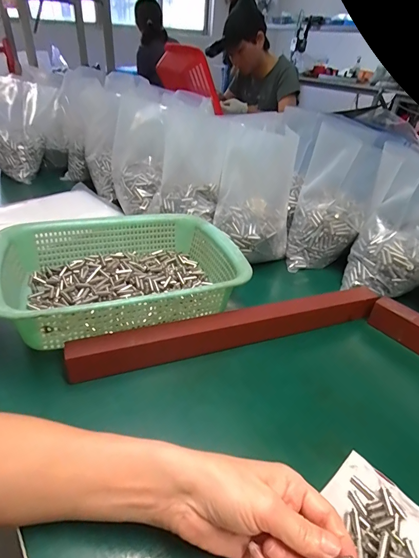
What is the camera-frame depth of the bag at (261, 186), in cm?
54.3
